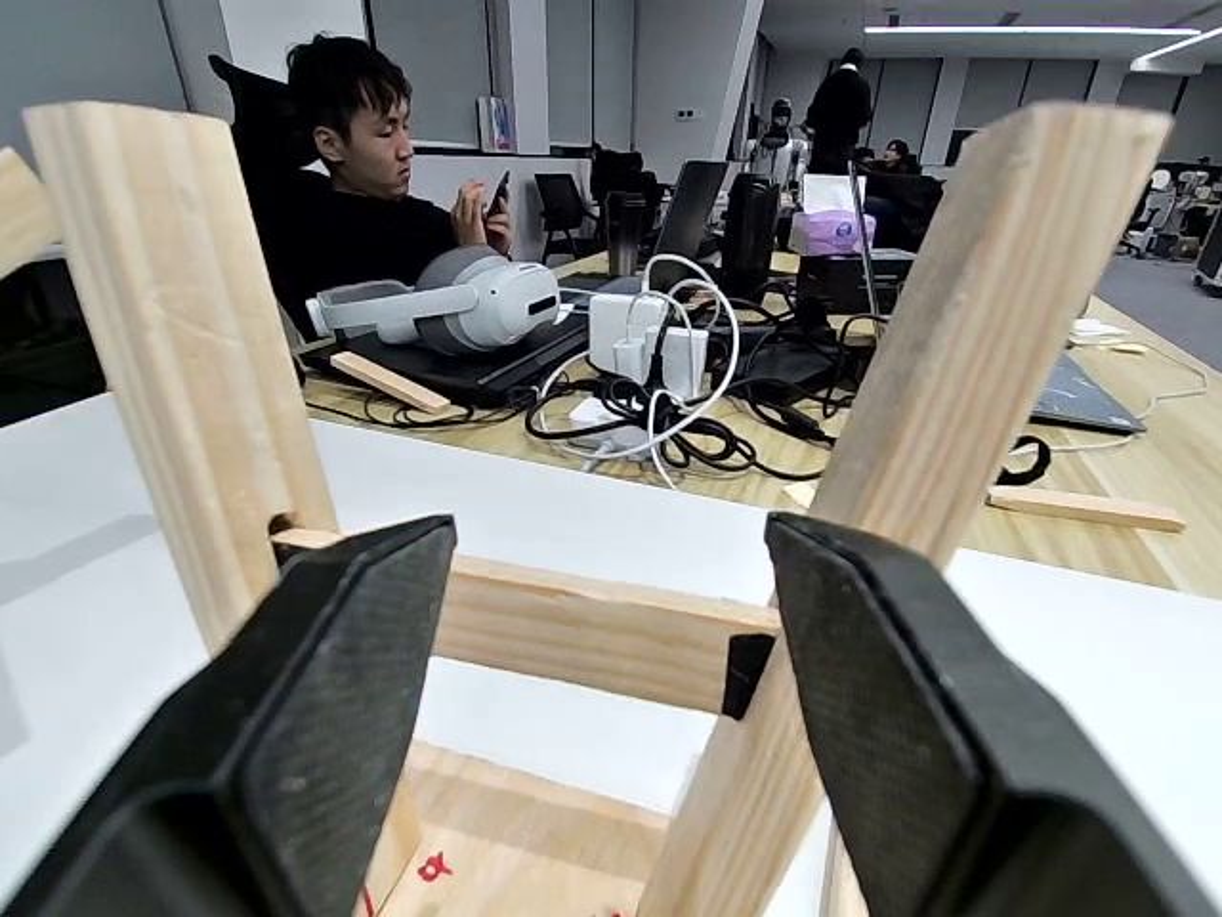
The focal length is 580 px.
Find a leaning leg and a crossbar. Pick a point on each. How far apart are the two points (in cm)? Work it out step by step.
Leaning leg: pixel (946, 363), depth ≈ 9.1 cm
Crossbar: pixel (575, 627), depth ≈ 13.5 cm
Offset in the image plane ≈ 8.0 cm
Depth offset = 13.5 - 9.1 = 4.4 cm
Distance = sqrt(offset in the image plane^2 + depth offset^2) = sqrt(8.0^2 + 4.4^2) = 9.1 cm
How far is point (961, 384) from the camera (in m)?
0.09
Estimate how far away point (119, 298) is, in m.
0.12
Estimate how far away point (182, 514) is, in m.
0.14
